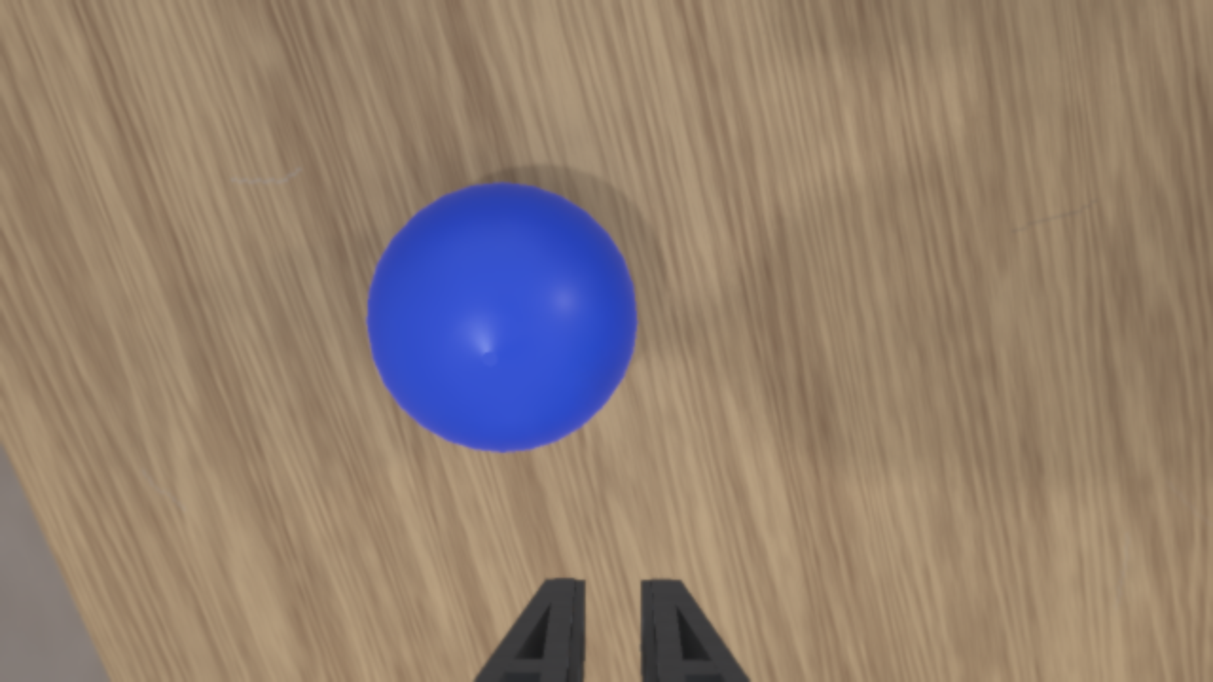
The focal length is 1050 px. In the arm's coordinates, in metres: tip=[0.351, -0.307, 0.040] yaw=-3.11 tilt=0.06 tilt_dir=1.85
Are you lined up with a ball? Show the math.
Ball: at (501, 317)
Spot straight below the gripper: (609, 392)
Gap right in the image ≈ -0.019 m
Gap up in the image ≈ 0.021 m
Image right, in the arm's axes = (cos(yaw), sin(yaw)) = (cos(-3.11), sin(-3.11)) = (-1.000, -0.032)
Image up, in the arm's axes = (-sin(yaw), cos(yaw)) = (0.032, -1.000)
Move = gap right · image right + gap up · image up = -0.019 · (-1.000, -0.032) + 0.021 · (0.032, -1.000) = (0.020, -0.020) m
New position = tip + move = (0.351, -0.307) + (0.020, -0.020) = (0.371, -0.327) m
Distance to move = √(0.020² + (-0.020)²) = 0.028 m
Lined up (within 0.02 m)? 0.028 ≥ 0.02, so no
